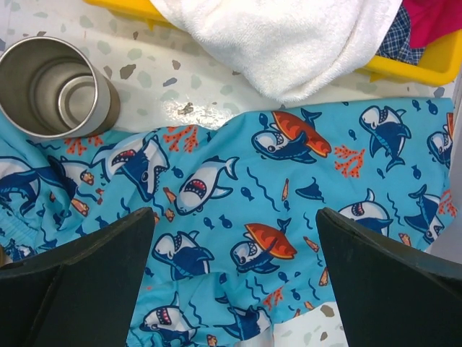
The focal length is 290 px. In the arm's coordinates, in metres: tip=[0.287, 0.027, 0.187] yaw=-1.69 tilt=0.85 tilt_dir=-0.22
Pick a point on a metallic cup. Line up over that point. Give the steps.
Metallic cup: pixel (55, 97)
Going straight down, the gripper lands at: (220, 190)
Error right in the picture ≈ -0.166 m
Error up in the picture ≈ 0.095 m
Picture right, in the arm's axes = (cos(yaw), sin(yaw)) = (cos(-1.69), sin(-1.69)) = (-0.119, -0.993)
Picture up, in the arm's axes = (-sin(yaw), cos(yaw)) = (0.993, -0.119)
Move = error right * picture right + error up * picture up = -0.166 * (-0.119, -0.993) + 0.095 * (0.993, -0.119) = (0.114, 0.154) m
New position = tip + move = (0.287, 0.027) + (0.114, 0.154) = (0.401, 0.181) m
Length of the move = sqrt(0.114^2 + 0.154^2) = 0.192 m
Lined up before the move (within 0.02 m)? 0.192 >= 0.02, so no
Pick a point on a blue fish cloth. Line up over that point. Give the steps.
Blue fish cloth: pixel (236, 191)
Going straight down, the gripper lands at: (220, 190)
Error right in the picture ≈ 0.016 m
Error up in the picture ≈ -0.001 m
Picture right, in the arm's axes = (cos(yaw), sin(yaw)) = (cos(-1.69), sin(-1.69)) = (-0.119, -0.993)
Picture up, in the arm's axes = (-sin(yaw), cos(yaw)) = (0.993, -0.119)
Move = error right * picture right + error up * picture up = 0.016 * (-0.119, -0.993) + (-0.001) * (0.993, -0.119) = (-0.003, -0.016) m
New position = tip + move = (0.287, 0.027) + (-0.003, -0.016) = (0.284, 0.011) m
Length of the move = sqrt((-0.003)^2 + (-0.016)^2) = 0.016 m
Lined up before the move (within 0.02 m)? 0.016 < 0.02, so yes
